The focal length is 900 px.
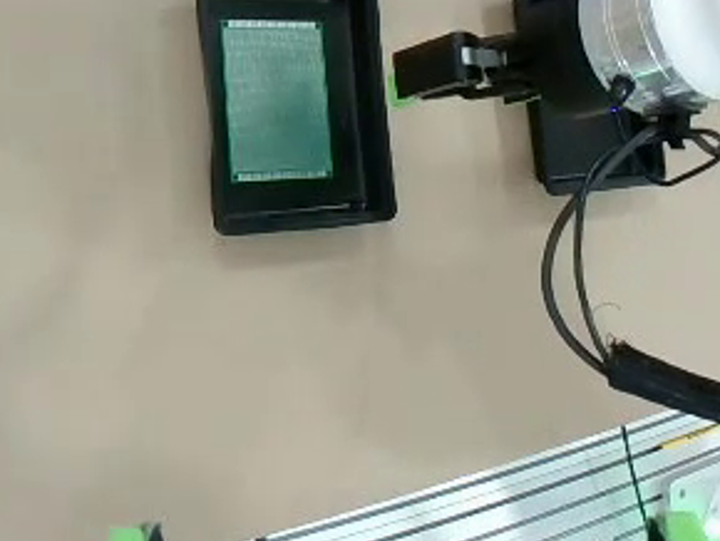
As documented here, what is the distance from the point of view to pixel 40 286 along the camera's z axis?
579 millimetres

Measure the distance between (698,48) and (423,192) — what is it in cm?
35.5

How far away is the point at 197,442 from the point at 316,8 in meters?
0.335

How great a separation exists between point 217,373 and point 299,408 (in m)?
0.069

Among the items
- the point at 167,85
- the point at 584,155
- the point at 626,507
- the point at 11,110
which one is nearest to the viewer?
the point at 11,110

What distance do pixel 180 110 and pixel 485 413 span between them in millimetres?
343

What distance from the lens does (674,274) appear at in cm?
81.9

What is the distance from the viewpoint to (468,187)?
722 mm

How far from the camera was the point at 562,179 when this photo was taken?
75.5 centimetres

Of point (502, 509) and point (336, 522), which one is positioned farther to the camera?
point (502, 509)

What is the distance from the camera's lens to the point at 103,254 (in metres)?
0.598

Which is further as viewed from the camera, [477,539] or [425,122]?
[477,539]

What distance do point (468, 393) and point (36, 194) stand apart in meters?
0.370

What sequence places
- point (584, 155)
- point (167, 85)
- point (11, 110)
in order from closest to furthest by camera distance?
point (11, 110) < point (167, 85) < point (584, 155)

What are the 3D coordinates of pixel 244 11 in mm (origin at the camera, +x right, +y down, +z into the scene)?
(-86, -191, 639)

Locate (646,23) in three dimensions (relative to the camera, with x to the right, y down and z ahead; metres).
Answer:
(0.128, -0.112, 0.379)

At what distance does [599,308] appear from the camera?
2.556 ft

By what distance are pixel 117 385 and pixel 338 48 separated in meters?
0.299

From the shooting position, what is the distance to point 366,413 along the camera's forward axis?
68.1 cm

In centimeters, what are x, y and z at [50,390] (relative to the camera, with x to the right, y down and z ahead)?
(-21.0, 8.1, 58.0)

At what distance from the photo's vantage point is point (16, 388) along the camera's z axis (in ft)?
1.870

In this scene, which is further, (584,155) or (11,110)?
(584,155)

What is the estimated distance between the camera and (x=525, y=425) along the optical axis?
0.743m
